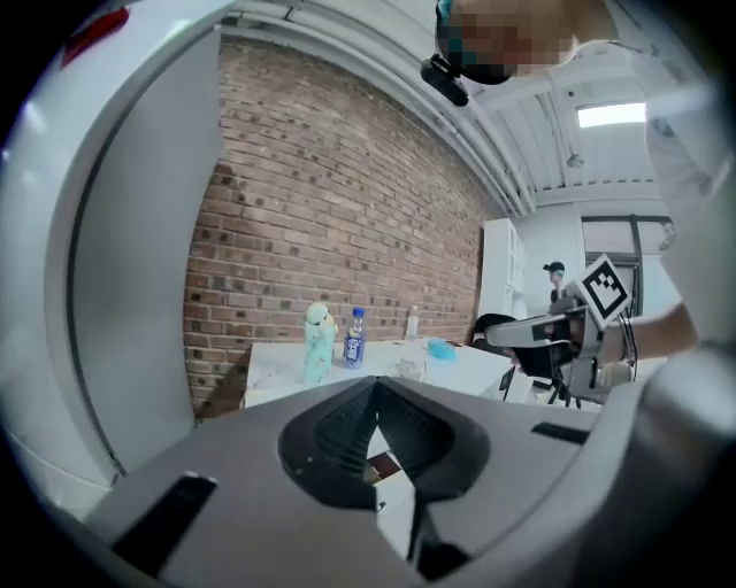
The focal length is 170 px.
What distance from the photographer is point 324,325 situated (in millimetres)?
418

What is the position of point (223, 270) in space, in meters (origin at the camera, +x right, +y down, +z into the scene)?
(-0.576, -0.094, 0.558)

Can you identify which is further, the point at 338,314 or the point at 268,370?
the point at 338,314

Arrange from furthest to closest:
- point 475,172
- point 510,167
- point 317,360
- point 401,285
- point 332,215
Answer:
point 475,172 > point 510,167 > point 401,285 > point 332,215 > point 317,360

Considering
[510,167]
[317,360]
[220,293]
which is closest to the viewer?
[317,360]

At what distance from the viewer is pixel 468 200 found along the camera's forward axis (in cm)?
150.7

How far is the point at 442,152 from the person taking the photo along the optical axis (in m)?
1.247

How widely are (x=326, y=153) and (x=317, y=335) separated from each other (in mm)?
888

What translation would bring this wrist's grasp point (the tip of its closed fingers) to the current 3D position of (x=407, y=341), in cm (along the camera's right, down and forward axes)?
(22.6, 24.9, 95.9)

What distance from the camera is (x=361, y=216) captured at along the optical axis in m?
0.876

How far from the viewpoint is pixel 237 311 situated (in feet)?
1.969

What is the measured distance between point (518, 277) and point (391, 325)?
68.30 inches

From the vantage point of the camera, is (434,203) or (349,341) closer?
(349,341)

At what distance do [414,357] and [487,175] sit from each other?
2.271 metres

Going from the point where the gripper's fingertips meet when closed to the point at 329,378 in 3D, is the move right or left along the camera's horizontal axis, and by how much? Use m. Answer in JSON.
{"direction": "left", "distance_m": 0.133}

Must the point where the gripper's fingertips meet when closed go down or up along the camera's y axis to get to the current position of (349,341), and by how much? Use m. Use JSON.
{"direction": "down", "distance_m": 0.108}

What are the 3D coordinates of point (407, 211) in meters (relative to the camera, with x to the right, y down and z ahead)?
(0.239, -0.536, 1.051)

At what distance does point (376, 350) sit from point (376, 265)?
0.454 meters

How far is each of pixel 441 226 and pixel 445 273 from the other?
37.5 cm

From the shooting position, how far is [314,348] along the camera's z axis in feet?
1.350

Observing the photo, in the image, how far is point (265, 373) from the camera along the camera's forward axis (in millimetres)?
435

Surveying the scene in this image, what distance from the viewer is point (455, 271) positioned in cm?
140.4

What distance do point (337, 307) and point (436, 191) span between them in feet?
3.838

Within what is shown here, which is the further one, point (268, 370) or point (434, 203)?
point (434, 203)

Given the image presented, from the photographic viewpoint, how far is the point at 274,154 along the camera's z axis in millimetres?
599

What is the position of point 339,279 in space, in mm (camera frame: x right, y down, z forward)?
(-151, -72, 839)

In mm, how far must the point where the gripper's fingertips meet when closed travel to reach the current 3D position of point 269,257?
724
